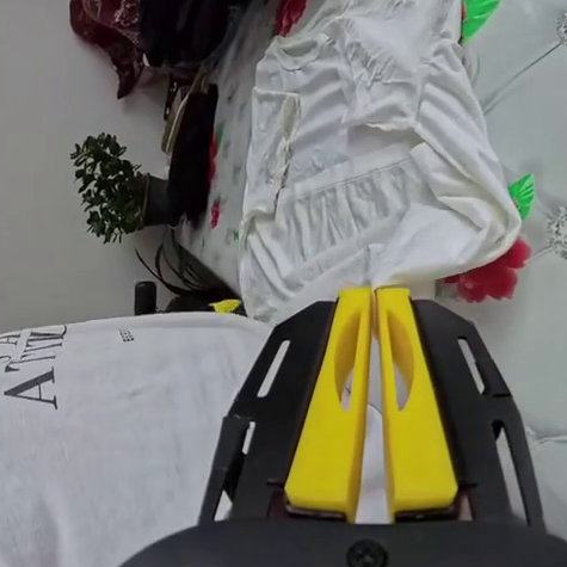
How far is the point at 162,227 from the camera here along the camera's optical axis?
1567 mm

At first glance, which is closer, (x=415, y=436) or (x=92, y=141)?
(x=415, y=436)

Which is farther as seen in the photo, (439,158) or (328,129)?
(328,129)

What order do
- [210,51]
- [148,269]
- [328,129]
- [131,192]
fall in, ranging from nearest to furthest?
1. [328,129]
2. [210,51]
3. [131,192]
4. [148,269]

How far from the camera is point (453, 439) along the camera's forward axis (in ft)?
0.20

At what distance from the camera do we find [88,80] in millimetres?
1291

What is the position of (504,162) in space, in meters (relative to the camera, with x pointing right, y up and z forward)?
(0.142, 0.083, 0.182)

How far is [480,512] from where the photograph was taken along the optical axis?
1.81 inches

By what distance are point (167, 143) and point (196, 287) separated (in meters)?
0.69

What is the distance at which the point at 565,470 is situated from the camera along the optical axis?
0.446ft

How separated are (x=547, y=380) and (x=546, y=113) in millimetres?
169

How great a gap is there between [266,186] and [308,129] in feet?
0.46

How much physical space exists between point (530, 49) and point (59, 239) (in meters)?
1.77

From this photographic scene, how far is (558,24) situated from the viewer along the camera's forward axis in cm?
12.8

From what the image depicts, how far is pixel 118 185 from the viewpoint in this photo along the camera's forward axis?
3.870ft

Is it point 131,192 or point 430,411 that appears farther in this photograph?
point 131,192

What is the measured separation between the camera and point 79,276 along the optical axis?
149.9cm

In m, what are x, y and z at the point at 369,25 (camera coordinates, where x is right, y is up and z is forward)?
(0.077, 0.277, 0.291)

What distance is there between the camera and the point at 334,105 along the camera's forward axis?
14.18 inches

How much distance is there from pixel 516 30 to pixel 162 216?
4.054ft

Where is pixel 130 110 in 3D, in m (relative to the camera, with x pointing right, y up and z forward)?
(-0.738, 0.789, 1.397)

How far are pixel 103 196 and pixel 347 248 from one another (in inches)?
45.87

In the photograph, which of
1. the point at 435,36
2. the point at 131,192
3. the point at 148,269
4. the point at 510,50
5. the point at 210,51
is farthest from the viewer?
the point at 148,269
